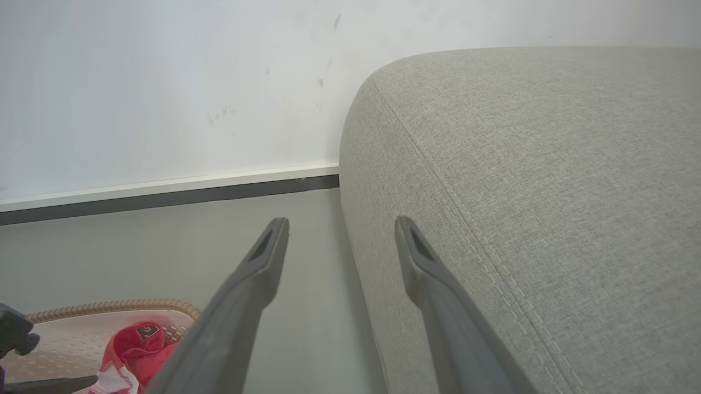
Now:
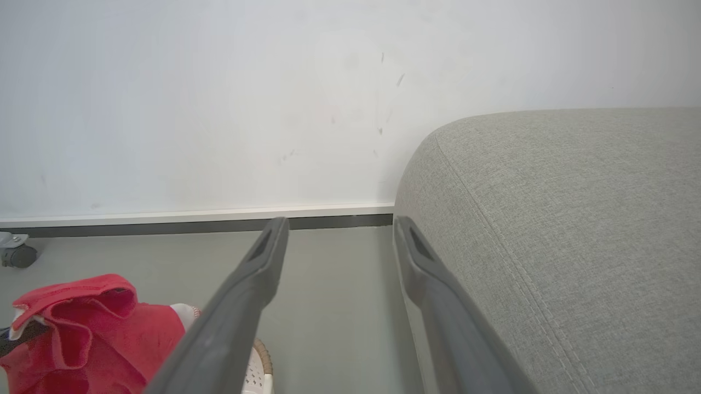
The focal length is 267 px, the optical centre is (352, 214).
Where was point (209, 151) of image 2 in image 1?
[123, 111]
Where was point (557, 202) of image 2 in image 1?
[493, 125]
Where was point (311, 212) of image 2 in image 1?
[254, 177]
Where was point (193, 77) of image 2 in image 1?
[90, 18]
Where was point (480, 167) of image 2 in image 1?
[417, 101]
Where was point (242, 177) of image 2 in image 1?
[167, 141]
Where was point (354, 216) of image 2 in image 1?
[301, 180]
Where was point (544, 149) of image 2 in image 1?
[480, 79]
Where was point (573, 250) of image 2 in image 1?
[508, 169]
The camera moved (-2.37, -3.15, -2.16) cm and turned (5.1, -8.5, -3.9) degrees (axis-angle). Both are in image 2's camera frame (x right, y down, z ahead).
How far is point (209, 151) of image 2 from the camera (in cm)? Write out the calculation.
Match in image 1: (123, 111)
Lens distortion: too large to triangulate
Estimated depth: about 52.5 cm
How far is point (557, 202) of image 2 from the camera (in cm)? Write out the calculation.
Match in image 1: (493, 125)
Lens distortion: small
Without the rotation = (493, 125) rotated by (-5.1, 8.5, 3.9) degrees = (549, 155)
Disparity in y = 155 - 202 = -47 px
Pixels from centre = 155 - 214 = -59 px
Depth = (focal length * move down - pixels from centre * move ahead) / disparity = (267 * (-3.15) - (-59) * (-2.16)) / (-47) = (-841.05 - 127.44) / (-47) = -968.49 / (-47) = 20.6 cm
